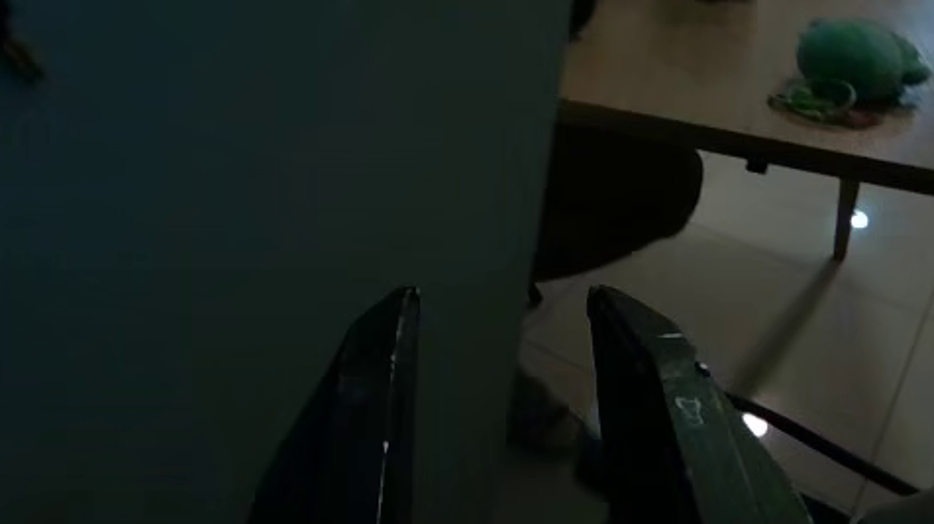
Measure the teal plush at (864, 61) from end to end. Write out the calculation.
Physical size: about 8.6 cm
Opposite edges: (804, 35), (917, 84)
Size in the image = sqrt((917 - 804)^2 + (84 - 35)^2) = 123 px
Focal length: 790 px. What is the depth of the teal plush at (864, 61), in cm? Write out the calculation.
Depth = focal length * physical size / size in the image = 790 * 8.6 / 123 = 55.2 cm
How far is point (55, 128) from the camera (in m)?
0.219
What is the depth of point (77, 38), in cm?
21.5
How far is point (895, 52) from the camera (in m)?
0.545
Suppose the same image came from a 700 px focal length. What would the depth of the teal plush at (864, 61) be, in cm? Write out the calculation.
Depth = focal length * physical size / size in the image = 700 * 8.6 / 123 = 48.9 cm
